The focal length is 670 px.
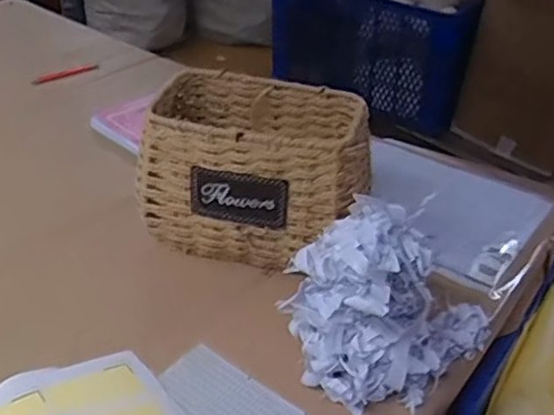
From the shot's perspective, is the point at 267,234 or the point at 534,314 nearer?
the point at 267,234

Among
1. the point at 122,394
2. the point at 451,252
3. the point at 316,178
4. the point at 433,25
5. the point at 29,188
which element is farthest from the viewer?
the point at 433,25

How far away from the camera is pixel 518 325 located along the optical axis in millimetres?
805

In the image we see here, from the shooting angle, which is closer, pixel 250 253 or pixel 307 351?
pixel 307 351

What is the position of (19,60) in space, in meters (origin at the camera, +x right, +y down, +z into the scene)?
(-0.453, -0.259, 1.184)

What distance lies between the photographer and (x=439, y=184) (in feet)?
2.976

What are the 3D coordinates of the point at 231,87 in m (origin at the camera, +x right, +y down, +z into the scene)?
(-0.054, -0.144, 0.804)

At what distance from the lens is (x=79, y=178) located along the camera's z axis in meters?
0.964

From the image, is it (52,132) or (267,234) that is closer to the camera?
(267,234)

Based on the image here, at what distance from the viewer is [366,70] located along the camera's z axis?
2.464 m

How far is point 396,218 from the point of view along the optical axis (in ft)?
1.911

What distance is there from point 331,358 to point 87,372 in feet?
0.737

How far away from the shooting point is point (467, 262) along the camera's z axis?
77.3cm

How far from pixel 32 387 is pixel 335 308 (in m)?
0.275

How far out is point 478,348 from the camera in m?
0.636

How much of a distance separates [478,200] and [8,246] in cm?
62.2

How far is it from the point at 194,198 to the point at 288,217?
0.105m

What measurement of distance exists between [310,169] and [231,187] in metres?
0.088

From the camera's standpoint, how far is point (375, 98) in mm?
2521

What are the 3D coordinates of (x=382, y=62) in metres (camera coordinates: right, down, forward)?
(0.382, -0.522, 2.400)

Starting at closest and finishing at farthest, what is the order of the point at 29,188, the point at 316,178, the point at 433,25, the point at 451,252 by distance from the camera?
the point at 316,178 → the point at 451,252 → the point at 29,188 → the point at 433,25

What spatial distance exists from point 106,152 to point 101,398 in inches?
19.18

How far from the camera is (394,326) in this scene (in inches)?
22.81
